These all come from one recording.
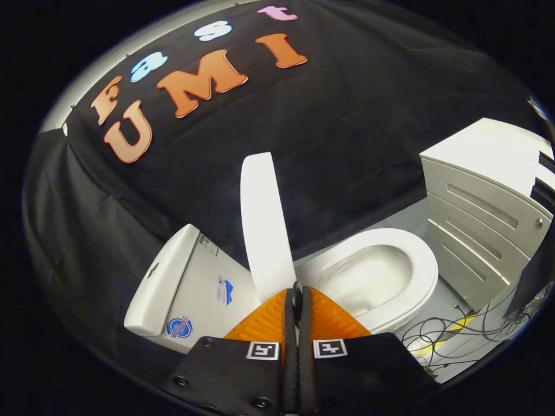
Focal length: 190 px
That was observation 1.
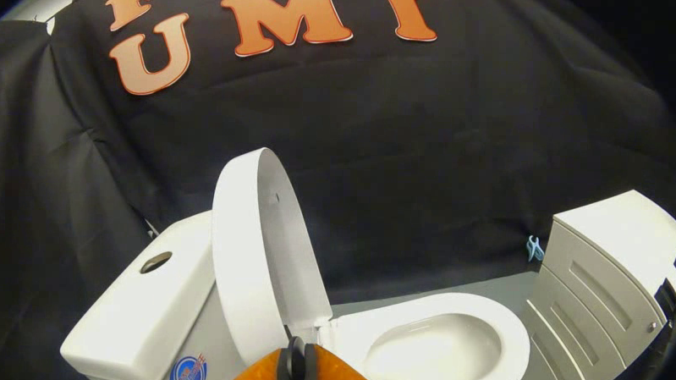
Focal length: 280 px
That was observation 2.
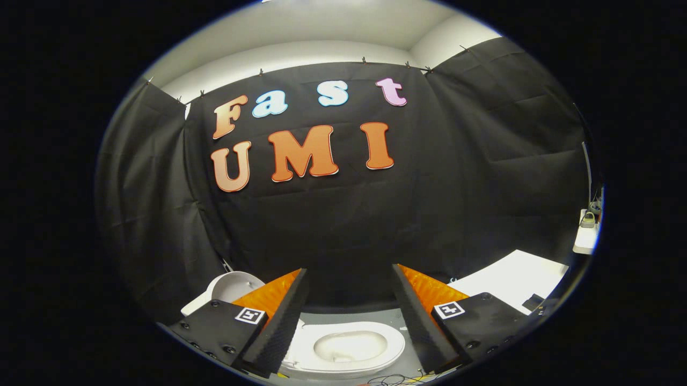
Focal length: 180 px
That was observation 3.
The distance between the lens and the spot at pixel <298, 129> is 99.3 centimetres.
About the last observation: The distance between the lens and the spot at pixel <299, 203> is 100.9 centimetres.
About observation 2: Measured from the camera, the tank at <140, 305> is 19.4 centimetres away.
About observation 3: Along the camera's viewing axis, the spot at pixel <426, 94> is 110.3 centimetres out.
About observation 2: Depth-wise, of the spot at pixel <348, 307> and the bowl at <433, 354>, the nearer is the bowl at <433, 354>.
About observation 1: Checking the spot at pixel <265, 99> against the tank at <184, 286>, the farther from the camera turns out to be the spot at pixel <265, 99>.
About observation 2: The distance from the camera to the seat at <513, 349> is 34.6 centimetres.
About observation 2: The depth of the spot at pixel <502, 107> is 95.0 centimetres.
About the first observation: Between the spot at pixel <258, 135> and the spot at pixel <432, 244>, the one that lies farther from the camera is the spot at pixel <258, 135>.
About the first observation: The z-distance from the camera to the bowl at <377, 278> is 50.0 centimetres.
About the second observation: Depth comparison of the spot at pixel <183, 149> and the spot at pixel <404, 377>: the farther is the spot at pixel <183, 149>.
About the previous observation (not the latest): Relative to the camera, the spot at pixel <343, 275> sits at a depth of 121.9 centimetres.
